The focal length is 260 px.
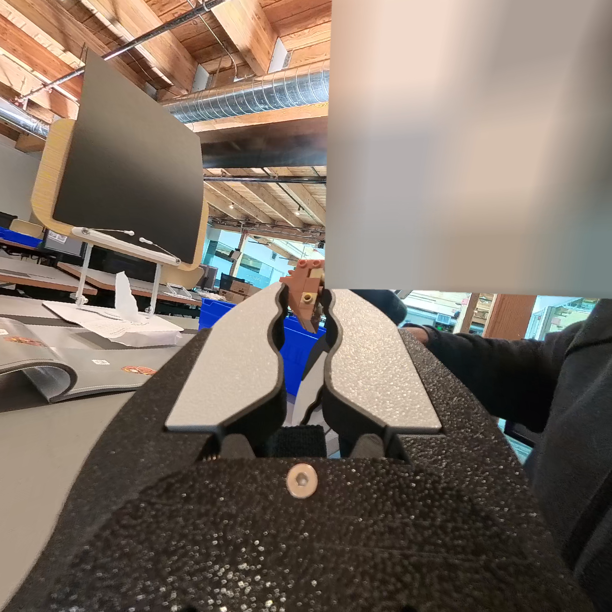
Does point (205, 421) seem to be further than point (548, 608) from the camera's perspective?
Yes

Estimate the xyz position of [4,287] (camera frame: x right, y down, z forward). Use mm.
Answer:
(-1775, -112, 1511)

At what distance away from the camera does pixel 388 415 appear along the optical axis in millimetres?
65

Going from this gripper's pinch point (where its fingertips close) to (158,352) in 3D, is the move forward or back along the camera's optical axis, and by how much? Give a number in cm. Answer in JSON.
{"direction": "forward", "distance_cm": 28.4}

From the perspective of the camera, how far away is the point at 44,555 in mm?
43

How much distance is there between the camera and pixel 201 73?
3.154m

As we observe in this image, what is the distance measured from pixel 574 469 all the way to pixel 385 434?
0.755 ft

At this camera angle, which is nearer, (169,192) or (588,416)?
(588,416)

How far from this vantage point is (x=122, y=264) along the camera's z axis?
2.254 m

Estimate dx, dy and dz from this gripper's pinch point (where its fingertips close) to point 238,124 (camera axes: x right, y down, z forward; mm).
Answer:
(-825, -2207, 2989)

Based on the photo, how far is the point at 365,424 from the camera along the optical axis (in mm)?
65

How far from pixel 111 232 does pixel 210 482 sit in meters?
0.675

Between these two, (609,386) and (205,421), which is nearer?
(205,421)

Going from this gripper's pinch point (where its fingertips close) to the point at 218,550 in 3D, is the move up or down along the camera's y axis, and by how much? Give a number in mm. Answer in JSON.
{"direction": "down", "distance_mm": 49}

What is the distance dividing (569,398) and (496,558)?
0.291m

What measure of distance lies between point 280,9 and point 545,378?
3.401 m

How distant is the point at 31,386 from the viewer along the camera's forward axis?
0.238 metres

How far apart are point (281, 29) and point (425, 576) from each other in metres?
3.612

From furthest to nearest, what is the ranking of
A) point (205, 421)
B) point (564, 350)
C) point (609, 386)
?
point (564, 350)
point (609, 386)
point (205, 421)

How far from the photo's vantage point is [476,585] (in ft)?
0.124

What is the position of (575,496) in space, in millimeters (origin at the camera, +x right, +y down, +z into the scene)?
(185, 131, 176)

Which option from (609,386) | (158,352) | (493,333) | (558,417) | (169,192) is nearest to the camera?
(609,386)

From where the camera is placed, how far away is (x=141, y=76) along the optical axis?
3690 mm

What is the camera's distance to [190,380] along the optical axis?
73mm

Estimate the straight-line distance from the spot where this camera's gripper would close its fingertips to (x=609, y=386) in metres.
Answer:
0.245

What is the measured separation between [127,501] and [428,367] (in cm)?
8.0

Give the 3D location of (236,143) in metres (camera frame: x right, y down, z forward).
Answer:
(-0.851, -1.990, 3.152)
